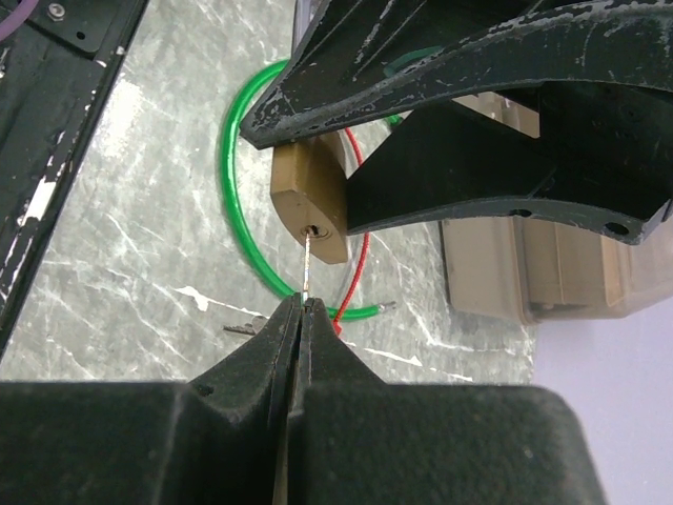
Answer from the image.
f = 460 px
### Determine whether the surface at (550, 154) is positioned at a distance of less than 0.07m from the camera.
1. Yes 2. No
2

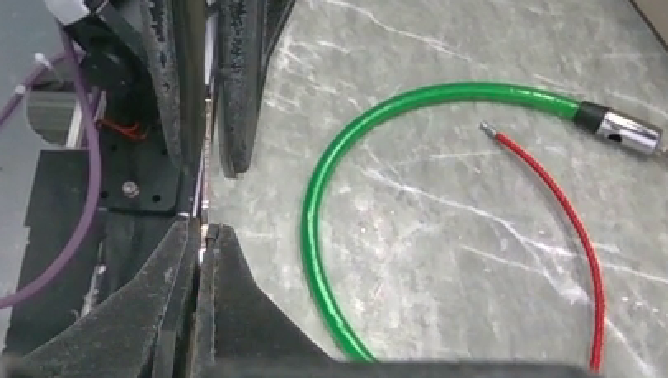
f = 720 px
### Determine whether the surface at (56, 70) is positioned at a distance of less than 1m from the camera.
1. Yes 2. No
1

